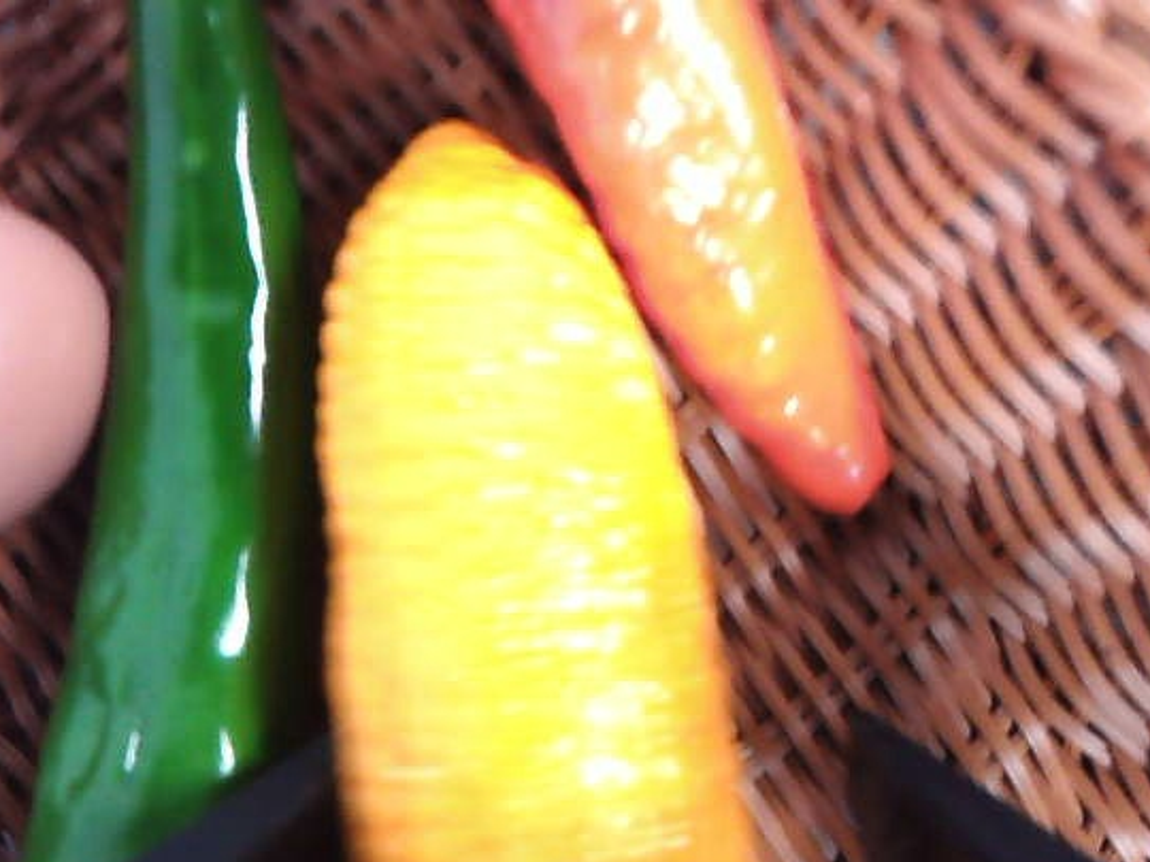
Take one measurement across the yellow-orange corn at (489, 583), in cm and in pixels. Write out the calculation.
Actual size ≈ 4.2 cm
Edge pixels: (331, 601), (706, 560)
Size in pixels = √((706 − 331)² + (601 − 560)²) = 377 px
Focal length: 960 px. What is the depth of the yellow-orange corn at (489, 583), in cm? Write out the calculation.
Depth = focal length × actual size / size in pixels = 960 × 4.2 / 377 = 10.7 cm
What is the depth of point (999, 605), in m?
0.14
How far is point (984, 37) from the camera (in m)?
0.10
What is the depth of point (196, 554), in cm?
11.9
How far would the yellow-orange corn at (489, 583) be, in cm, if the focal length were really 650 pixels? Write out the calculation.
Depth = focal length × actual size / size in pixels = 650 × 4.2 / 377 = 7.2 cm
